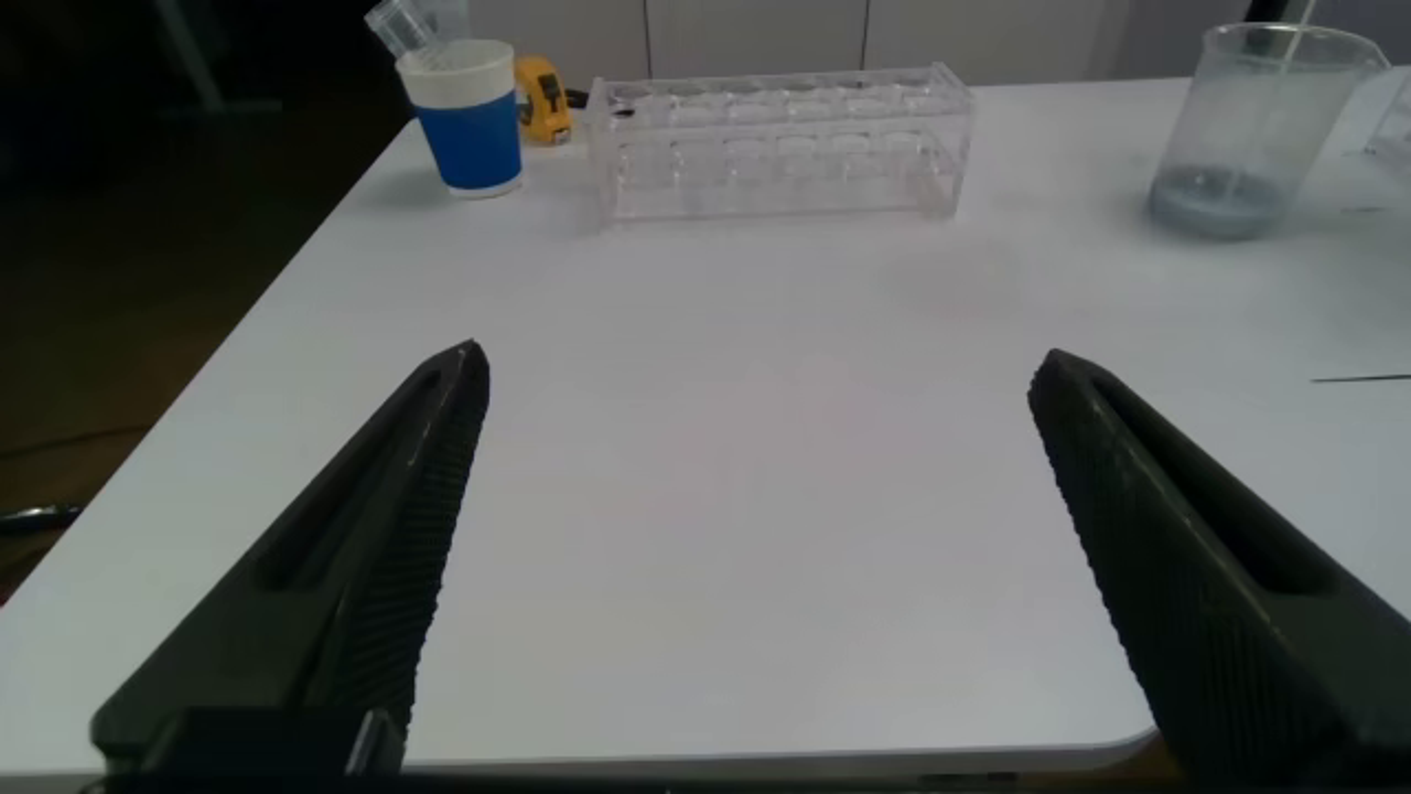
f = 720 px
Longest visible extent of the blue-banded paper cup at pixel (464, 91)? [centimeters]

approximately 10.5 cm

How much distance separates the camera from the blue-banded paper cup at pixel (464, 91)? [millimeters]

approximately 464 mm

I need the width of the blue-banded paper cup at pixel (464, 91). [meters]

approximately 0.061 m

